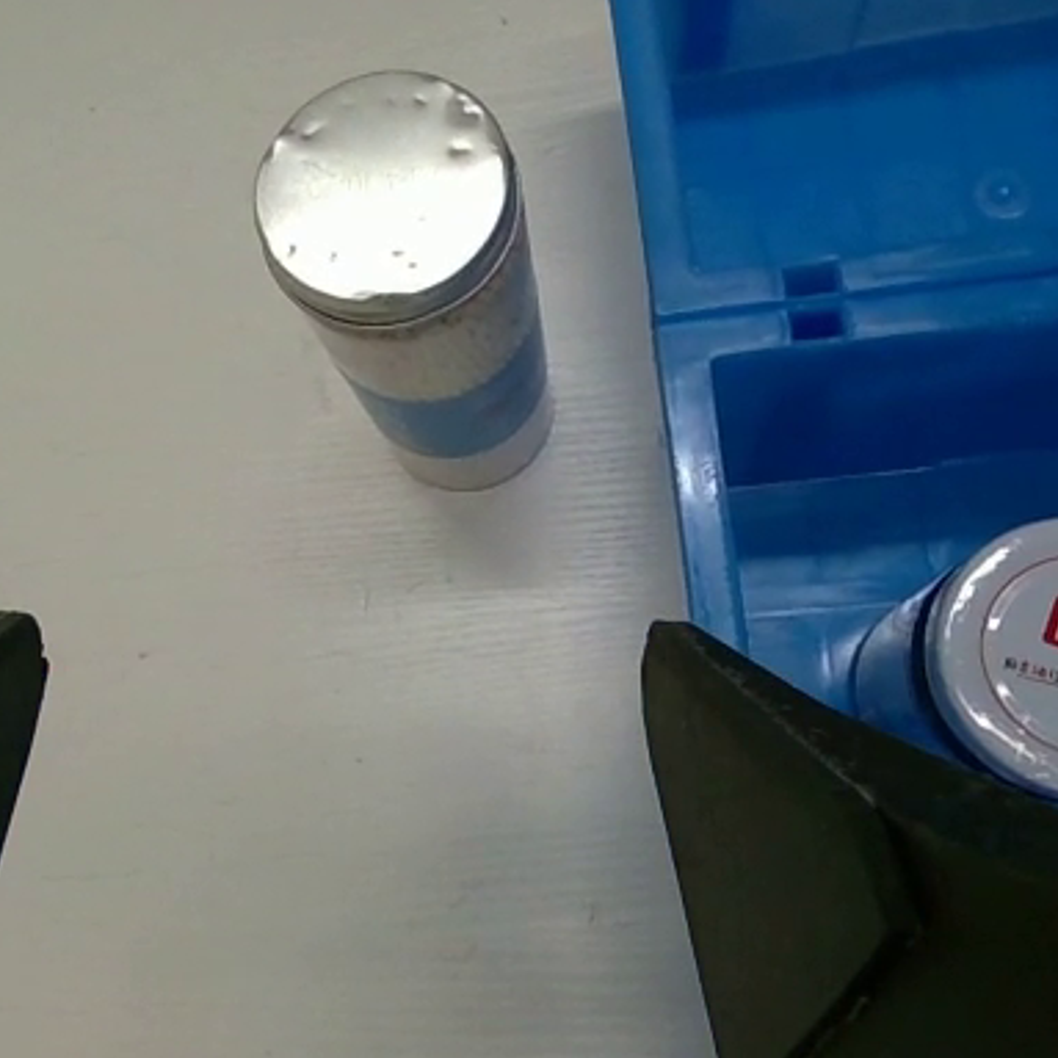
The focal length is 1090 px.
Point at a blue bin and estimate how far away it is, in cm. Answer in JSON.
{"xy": [951, 95], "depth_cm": 36.7}
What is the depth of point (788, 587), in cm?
34.0
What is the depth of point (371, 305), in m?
0.234
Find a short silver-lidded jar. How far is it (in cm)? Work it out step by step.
Position in the image: (385, 194)
Edges: (293, 300), (528, 265)
Span in pixels = sqrt((528 - 293)**2 + (300 - 265)**2) = 238 px
Physical span ~ 5.6 cm
Depth = focal length * physical span / span in pixels = 1090 * 5.6 / 238 = 25.6 cm
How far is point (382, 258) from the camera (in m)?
0.233
